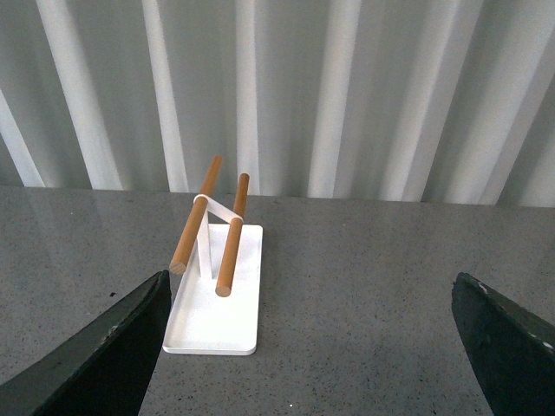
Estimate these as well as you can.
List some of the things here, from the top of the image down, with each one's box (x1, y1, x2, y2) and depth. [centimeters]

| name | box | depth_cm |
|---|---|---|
| wooden rod | [169, 155, 222, 274] | 31.6 |
| wooden rod | [215, 173, 250, 297] | 32.9 |
| white plastic stand | [163, 195, 263, 355] | 42.6 |

